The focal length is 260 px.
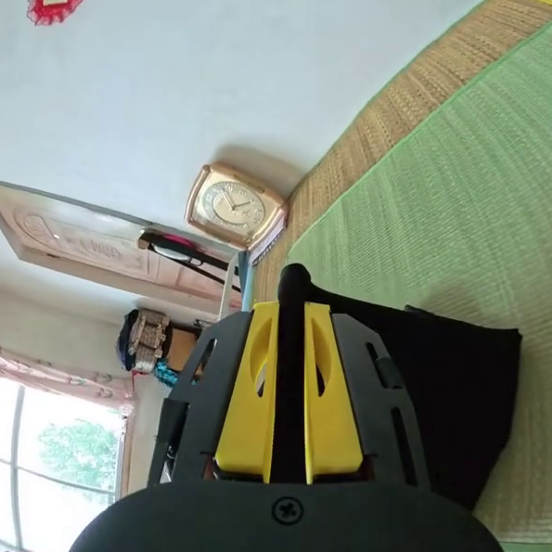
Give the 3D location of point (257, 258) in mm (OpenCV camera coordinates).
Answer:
(-85, -80, 1197)

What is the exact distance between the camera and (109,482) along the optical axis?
2168 mm

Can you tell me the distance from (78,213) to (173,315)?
1.40 metres

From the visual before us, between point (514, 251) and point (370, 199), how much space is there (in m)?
0.37

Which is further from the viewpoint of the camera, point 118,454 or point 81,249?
point 118,454

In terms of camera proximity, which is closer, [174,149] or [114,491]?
[174,149]

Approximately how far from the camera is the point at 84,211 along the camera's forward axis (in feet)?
4.09

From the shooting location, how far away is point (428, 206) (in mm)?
426

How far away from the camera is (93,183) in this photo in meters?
1.06

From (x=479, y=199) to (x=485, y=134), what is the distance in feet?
0.45

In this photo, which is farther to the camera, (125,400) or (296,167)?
(125,400)

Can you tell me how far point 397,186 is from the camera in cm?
51.5

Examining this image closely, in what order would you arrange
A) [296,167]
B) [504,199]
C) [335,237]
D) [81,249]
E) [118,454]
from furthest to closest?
[118,454], [81,249], [296,167], [335,237], [504,199]

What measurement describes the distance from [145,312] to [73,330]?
4.167 feet

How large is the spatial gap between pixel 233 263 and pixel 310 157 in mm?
651

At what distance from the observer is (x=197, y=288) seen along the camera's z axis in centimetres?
212.7

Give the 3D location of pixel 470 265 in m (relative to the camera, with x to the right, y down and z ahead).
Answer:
(0.283, -0.022, 0.319)

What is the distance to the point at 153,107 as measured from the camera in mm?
757

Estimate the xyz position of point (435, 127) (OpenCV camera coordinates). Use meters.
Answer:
(0.326, -0.323, 0.445)

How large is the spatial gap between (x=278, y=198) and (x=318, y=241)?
35.7 cm

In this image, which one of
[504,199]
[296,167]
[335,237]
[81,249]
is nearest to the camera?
[504,199]

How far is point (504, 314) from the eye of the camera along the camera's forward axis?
0.25 meters

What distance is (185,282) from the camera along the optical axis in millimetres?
2041
